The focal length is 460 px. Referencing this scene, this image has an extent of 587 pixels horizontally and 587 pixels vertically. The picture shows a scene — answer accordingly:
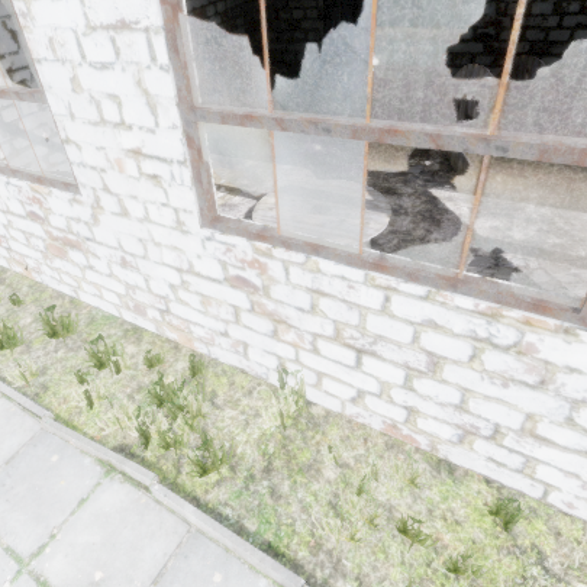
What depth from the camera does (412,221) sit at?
6605 millimetres

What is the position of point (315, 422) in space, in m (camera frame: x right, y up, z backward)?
(0.18, -1.26, -4.60)

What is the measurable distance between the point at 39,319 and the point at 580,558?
6.13 meters

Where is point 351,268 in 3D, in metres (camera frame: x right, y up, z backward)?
(0.40, 0.18, -3.52)

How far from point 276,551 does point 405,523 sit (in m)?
1.02

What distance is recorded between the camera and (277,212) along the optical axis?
18.0ft

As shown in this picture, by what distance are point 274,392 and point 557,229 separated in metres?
4.14

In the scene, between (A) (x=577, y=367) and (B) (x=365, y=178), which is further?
(B) (x=365, y=178)

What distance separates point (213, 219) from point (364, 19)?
931cm

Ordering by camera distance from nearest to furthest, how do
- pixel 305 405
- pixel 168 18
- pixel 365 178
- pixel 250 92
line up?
pixel 168 18 → pixel 305 405 → pixel 365 178 → pixel 250 92

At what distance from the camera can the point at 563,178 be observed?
7278 mm

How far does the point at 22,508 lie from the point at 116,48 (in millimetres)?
4001

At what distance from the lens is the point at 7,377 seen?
16.0ft

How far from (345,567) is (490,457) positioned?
4.76 ft

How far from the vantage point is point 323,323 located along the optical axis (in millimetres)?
4019

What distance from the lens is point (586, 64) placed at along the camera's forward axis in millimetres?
9985

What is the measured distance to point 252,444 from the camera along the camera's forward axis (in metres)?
4.42

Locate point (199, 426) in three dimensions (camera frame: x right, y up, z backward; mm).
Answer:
(-910, -1257, -4305)

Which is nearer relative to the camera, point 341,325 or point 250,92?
point 341,325

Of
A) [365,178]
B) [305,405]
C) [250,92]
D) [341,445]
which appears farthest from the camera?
[250,92]

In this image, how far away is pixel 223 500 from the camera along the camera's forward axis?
400 centimetres

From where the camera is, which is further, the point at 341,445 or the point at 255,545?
the point at 341,445

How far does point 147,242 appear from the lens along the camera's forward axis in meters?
4.59
